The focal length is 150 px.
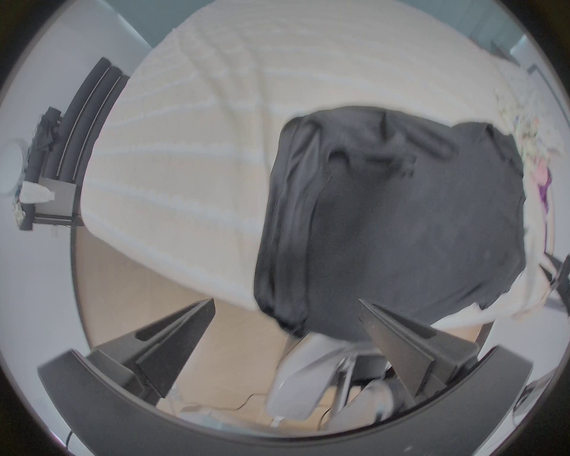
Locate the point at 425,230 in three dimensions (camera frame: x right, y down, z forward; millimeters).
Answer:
(170, 3, 145)

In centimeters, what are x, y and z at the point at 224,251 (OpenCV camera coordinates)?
(-6.9, 2.8, 17.0)

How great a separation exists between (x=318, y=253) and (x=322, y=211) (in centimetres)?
4.4

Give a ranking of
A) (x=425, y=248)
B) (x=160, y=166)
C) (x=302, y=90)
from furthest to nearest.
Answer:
1. (x=160, y=166)
2. (x=302, y=90)
3. (x=425, y=248)

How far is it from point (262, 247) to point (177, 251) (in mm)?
120

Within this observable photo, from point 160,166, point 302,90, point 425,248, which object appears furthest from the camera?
point 160,166

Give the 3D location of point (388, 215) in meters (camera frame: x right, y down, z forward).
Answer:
(0.116, -0.014, 0.151)

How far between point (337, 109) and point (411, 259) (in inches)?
8.00

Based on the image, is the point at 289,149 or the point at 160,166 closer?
the point at 289,149

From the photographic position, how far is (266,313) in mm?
160

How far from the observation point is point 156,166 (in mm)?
187

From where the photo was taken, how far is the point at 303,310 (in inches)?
6.22

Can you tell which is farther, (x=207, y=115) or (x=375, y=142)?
(x=207, y=115)

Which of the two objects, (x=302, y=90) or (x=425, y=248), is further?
(x=302, y=90)

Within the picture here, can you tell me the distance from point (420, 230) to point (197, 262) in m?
0.273

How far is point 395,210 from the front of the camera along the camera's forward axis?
0.492 feet

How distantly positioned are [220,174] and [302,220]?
0.367 ft

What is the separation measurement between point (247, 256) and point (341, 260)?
10.2cm

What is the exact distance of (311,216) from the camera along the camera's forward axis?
15.9 centimetres

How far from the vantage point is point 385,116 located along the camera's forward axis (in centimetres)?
15.1

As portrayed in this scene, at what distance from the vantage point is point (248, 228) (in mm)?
167

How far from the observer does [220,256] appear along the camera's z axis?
170 mm

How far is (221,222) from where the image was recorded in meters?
0.171
